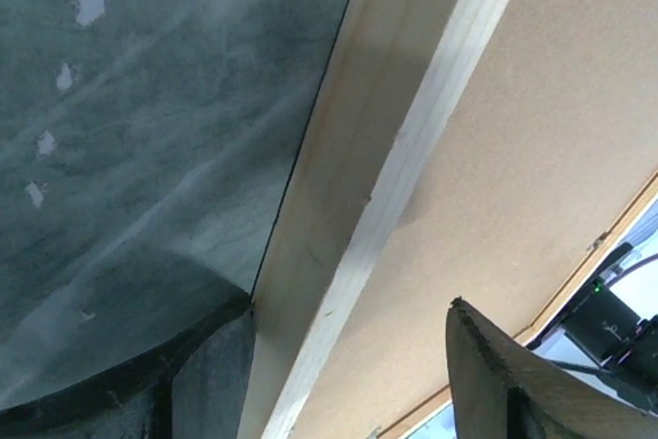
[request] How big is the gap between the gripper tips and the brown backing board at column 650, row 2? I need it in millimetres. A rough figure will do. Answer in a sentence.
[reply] Measured at the fingertips, my distance to the brown backing board at column 650, row 2 is 125 mm.
